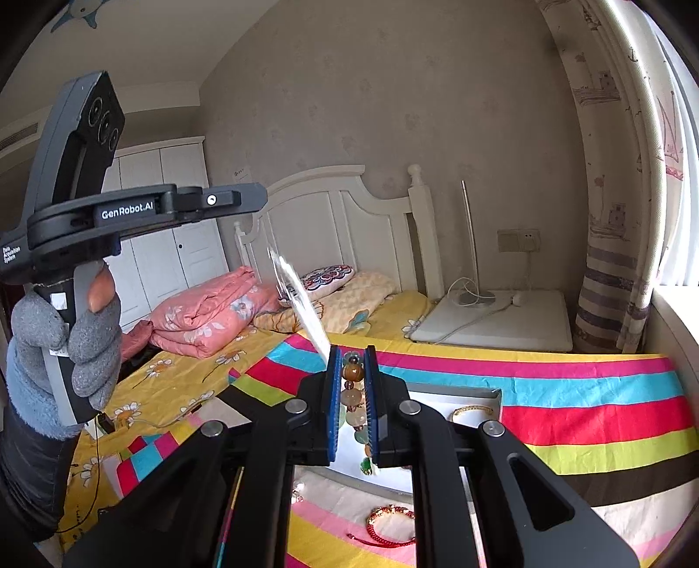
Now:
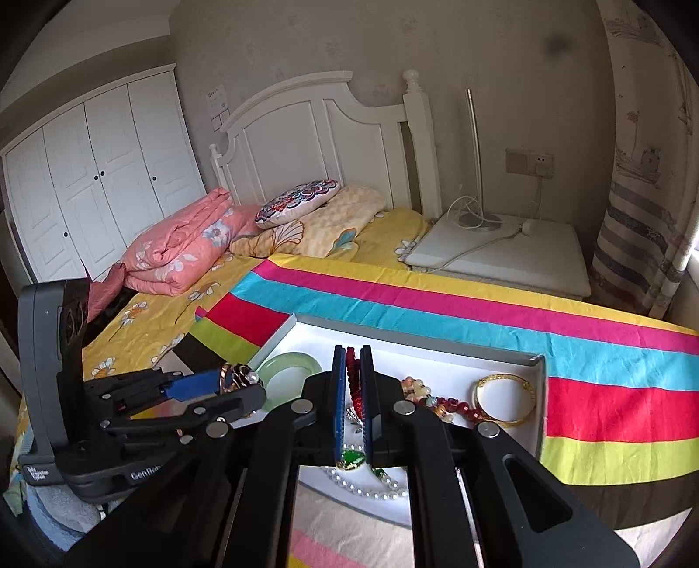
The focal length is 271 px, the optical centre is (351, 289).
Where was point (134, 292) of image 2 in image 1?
[159, 349]
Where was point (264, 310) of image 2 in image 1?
[298, 371]
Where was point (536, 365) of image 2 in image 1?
[497, 396]
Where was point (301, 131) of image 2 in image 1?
[320, 219]
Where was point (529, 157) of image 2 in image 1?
[518, 235]
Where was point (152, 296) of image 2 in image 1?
[177, 355]
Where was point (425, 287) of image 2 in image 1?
[421, 353]
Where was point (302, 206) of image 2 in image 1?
[322, 288]
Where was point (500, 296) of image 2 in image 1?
[478, 356]
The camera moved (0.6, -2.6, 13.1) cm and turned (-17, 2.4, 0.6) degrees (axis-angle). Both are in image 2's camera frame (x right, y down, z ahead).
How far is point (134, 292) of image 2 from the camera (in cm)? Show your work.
Same point in image 1: (159, 349)
Lens distortion: too large to triangulate
Depth by eye: about 106.8 cm
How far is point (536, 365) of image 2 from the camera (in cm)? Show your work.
Same point in image 1: (497, 396)
Lens distortion: too large to triangulate
Depth by eye: about 20.3 cm
